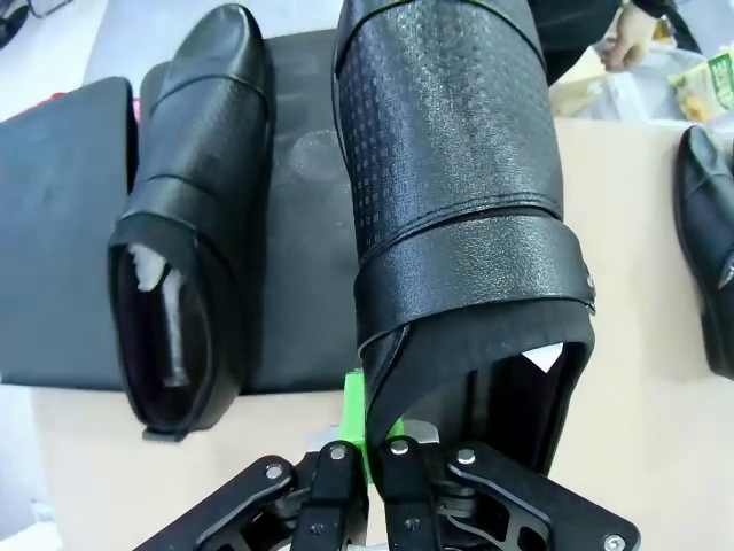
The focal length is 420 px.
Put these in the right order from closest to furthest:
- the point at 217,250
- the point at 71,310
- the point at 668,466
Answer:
the point at 217,250, the point at 71,310, the point at 668,466

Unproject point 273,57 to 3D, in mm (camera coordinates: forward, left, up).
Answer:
(256, 67, 156)

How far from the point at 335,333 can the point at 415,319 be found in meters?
0.189

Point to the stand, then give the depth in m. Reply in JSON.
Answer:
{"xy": [57, 230], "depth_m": 0.277}

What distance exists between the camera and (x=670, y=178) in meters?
0.355

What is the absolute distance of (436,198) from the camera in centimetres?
10.3

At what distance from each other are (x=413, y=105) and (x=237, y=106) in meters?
0.153

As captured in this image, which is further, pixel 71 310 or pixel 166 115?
pixel 71 310

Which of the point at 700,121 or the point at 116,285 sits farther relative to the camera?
the point at 700,121

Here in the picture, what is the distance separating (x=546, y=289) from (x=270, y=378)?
23.6cm

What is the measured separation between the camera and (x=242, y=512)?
0.278 feet

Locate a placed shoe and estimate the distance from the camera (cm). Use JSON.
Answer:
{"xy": [189, 254], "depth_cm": 18.5}

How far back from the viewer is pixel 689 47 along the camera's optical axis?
4.017 ft

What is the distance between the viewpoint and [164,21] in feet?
4.861

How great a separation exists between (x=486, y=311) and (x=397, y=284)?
2.3cm

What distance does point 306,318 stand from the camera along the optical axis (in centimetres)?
28.3

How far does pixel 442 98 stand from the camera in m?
0.106

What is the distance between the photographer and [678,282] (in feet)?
1.128

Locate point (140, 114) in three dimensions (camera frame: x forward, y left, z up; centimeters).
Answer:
(26.0, 17.0, 12.5)
